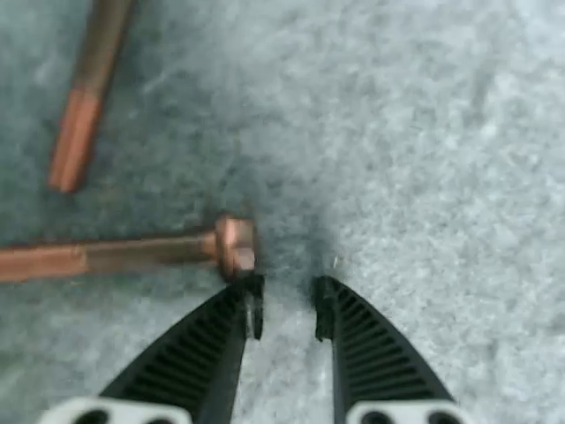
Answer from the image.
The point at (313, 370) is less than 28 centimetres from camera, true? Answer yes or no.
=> Yes
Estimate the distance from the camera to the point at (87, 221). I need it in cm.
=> 11.2
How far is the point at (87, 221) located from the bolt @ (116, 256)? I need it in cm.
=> 1.3
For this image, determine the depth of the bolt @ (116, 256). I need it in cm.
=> 11.2
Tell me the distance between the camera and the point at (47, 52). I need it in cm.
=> 10.8
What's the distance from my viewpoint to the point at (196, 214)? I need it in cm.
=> 11.5
